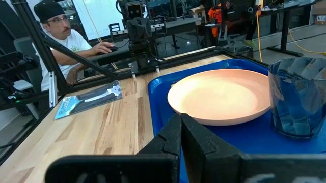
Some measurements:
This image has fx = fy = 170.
Based on this wrist cam shot, is the plate at (222, 95) left of where the TCP is now? (yes/no)
No.
Is the plate at (222, 95) beyond where the jaws end up after a 40 centimeters advance along their pointing direction? (yes/no)
No.
